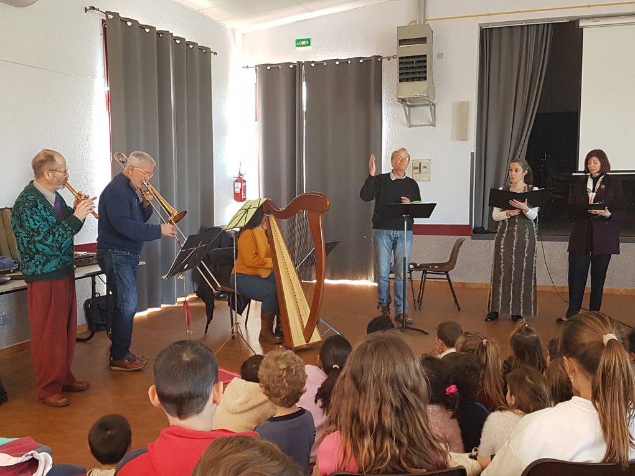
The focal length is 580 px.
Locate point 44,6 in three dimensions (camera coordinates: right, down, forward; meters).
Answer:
(-2.15, -1.82, 4.55)

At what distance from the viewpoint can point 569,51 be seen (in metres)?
6.60

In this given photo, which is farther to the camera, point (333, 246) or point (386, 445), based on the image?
point (333, 246)

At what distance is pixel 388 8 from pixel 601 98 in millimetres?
2647

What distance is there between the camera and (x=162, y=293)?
582cm

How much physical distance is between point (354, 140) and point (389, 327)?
13.9 ft

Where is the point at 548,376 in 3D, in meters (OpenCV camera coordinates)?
(0.84, 0.51, 2.11)

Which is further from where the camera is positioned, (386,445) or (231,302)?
(231,302)

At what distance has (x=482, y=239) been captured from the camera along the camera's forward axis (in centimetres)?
676

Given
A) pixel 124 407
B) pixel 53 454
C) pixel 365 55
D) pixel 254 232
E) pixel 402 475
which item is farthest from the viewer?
pixel 365 55

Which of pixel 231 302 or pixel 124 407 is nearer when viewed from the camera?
pixel 124 407

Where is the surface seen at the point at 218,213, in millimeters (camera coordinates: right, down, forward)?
(-1204, -296, 7059)

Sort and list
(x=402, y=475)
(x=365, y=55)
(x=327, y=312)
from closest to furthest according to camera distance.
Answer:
1. (x=402, y=475)
2. (x=327, y=312)
3. (x=365, y=55)

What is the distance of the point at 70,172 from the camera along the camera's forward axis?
4.87 meters

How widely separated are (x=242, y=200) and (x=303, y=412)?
18.3ft

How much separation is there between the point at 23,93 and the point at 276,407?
141 inches

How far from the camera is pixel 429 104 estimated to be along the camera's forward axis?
6.66m

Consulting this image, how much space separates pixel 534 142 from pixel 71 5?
5100mm

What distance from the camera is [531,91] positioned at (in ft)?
21.8

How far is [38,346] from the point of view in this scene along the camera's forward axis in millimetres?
3303

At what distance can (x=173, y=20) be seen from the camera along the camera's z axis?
6.03 metres

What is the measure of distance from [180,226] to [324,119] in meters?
2.28

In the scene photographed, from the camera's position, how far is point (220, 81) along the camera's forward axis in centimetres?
699
